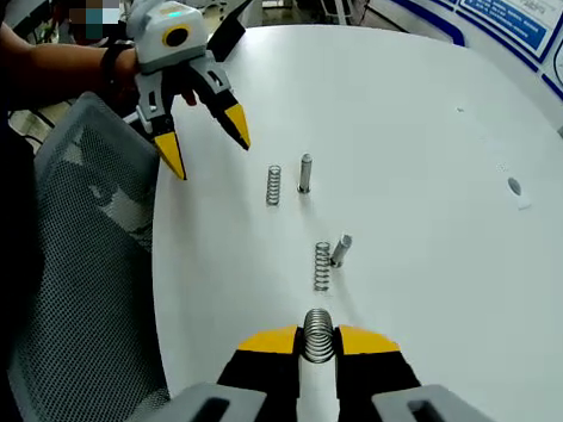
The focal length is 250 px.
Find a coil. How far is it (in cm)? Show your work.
Location: (321, 280)
Edge pixels: (322, 242), (322, 290)
Size in pixels = 290 − 242 = 48 px
True size ≈ 5.3 cm
Distance = focal length × true size / size in pixels = 250 × 5.3 / 48 = 27.6 cm
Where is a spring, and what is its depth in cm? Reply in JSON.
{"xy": [319, 326], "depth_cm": 11.8}
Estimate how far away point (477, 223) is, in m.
0.32
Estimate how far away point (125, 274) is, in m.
0.23
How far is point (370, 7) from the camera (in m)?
3.03
